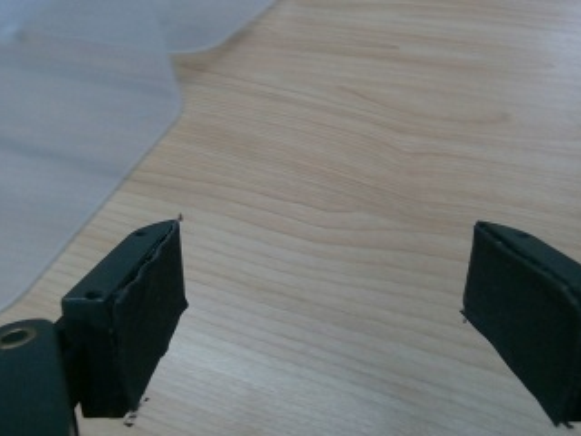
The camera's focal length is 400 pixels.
Prompt: At what distance from the camera does the spot at pixel (324,311) appear? Roughly is fine.
Response: about 154 mm

Prompt: i need the depth for the spot at pixel (431,409)
Roughly is fine.
Response: about 129 mm

Prompt: How much distance separates the camera from the spot at pixel (451,133)? Roughly is fine.
Response: about 214 mm

